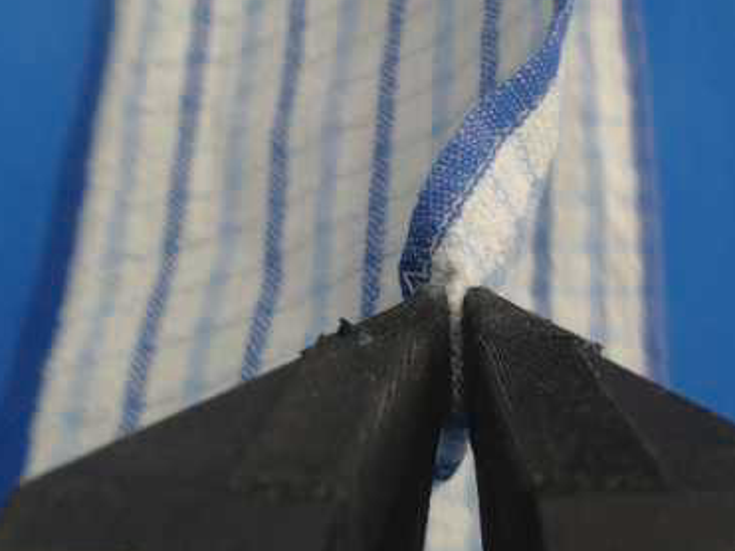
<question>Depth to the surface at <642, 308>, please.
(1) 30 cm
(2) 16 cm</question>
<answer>(1)</answer>
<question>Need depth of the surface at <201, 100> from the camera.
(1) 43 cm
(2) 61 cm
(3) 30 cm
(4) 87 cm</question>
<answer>(3)</answer>
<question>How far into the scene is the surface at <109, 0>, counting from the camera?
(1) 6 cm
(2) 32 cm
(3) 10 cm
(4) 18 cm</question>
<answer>(2)</answer>
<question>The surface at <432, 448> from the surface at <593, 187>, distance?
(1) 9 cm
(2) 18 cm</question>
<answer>(2)</answer>
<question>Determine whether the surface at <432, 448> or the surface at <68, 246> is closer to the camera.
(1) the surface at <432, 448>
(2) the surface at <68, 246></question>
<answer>(1)</answer>
